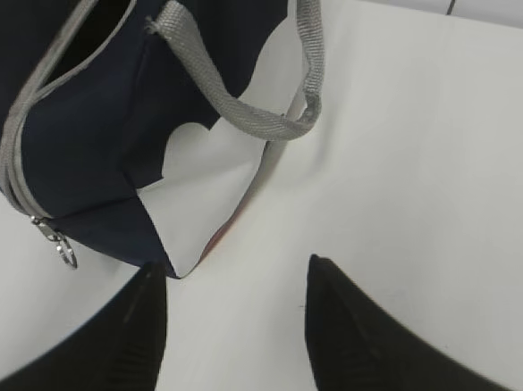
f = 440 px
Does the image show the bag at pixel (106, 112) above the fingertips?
Yes.
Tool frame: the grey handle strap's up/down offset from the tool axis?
Move 62 millimetres up.
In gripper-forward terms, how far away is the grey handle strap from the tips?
Approximately 102 millimetres.
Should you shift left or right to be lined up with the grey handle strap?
That's left.
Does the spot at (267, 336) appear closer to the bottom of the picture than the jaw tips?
Yes.
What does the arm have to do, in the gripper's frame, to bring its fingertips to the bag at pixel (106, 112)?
Shift 54 millimetres to the left, 28 millimetres up and 93 millimetres forward.
